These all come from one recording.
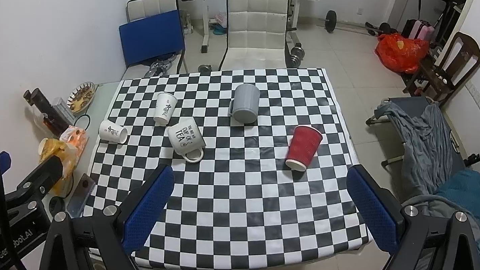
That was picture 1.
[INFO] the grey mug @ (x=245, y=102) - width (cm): 8.7
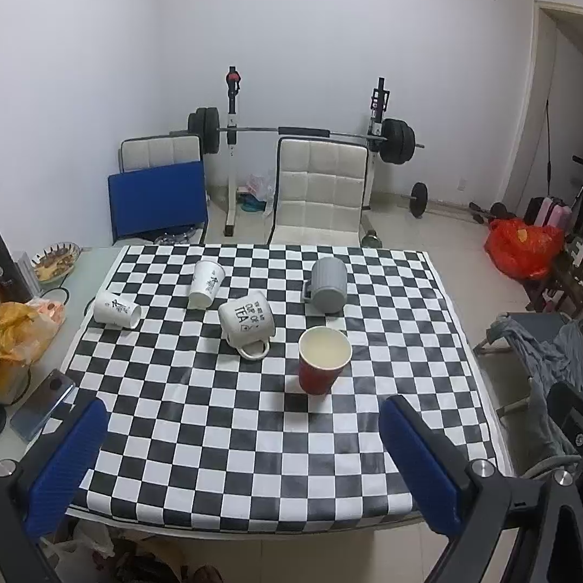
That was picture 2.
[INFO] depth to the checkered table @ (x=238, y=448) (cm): 51.2
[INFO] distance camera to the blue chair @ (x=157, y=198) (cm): 146.1
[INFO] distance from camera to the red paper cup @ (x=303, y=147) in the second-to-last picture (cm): 55.2
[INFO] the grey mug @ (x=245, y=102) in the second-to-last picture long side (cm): 13.1
